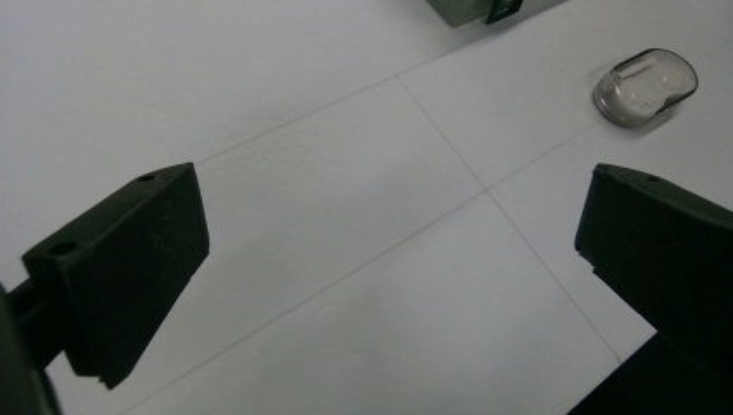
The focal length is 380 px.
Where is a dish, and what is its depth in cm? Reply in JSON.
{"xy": [645, 85], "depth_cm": 23.2}
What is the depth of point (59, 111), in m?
0.203
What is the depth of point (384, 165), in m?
0.212
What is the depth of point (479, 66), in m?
0.247
